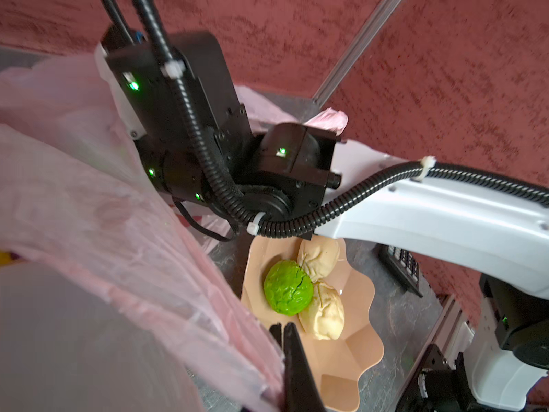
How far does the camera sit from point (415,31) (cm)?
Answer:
around 60.5cm
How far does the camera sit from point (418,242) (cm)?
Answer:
around 16.0cm
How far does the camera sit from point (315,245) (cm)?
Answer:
around 36.6cm
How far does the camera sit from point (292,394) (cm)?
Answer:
around 6.2cm
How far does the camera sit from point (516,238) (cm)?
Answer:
around 13.6cm
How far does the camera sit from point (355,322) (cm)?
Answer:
around 38.1cm
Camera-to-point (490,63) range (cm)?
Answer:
around 51.1cm
